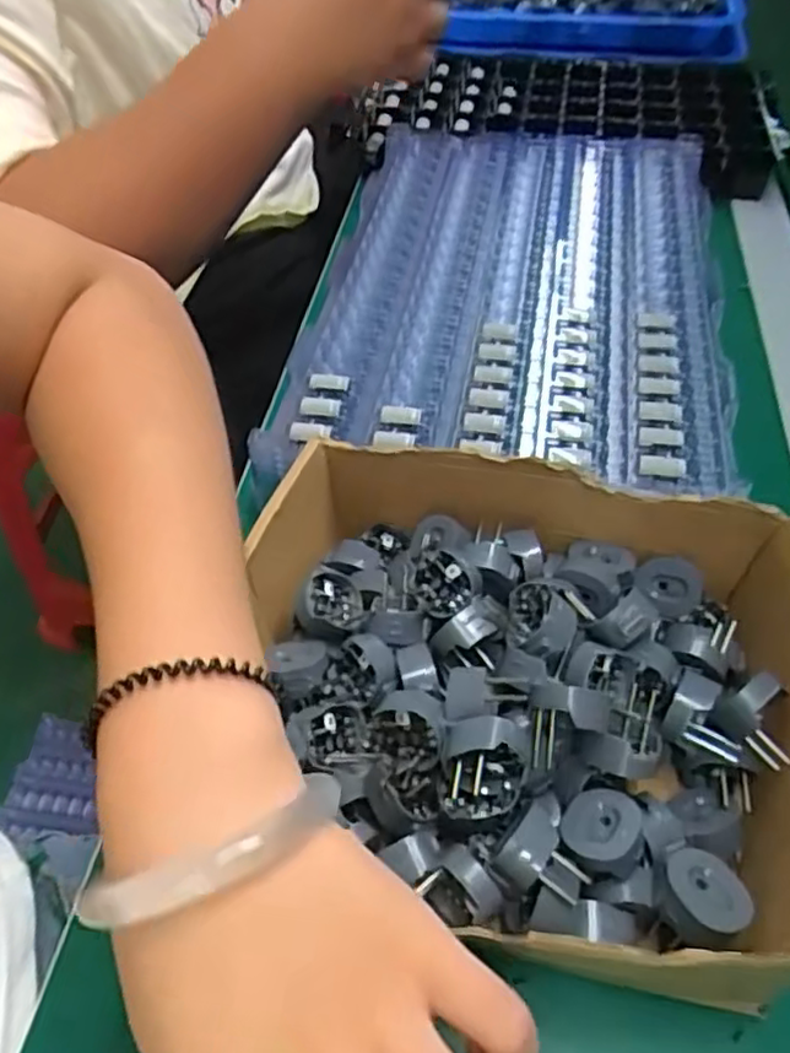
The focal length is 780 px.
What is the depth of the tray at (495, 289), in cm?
47.1
